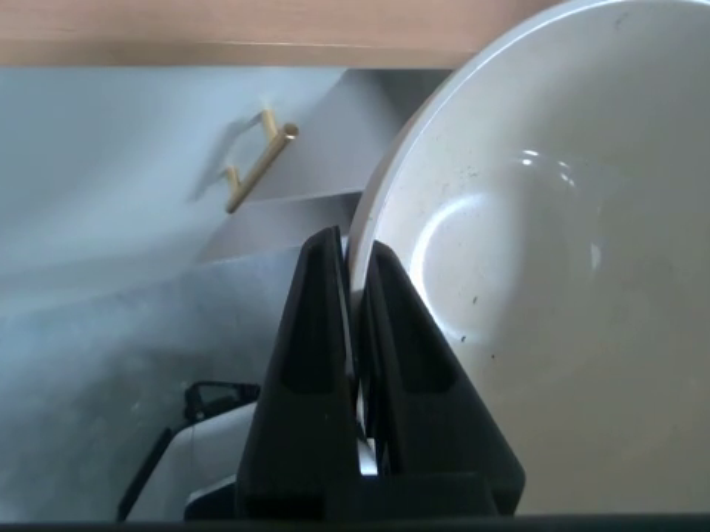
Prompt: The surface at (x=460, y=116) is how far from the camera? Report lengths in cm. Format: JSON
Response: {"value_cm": 14.4}

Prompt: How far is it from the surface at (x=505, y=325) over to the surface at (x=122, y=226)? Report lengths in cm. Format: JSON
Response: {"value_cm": 38.0}

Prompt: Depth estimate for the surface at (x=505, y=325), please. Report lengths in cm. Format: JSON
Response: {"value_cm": 18.2}

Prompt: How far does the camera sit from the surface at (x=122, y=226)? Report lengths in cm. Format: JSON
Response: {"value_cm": 43.7}

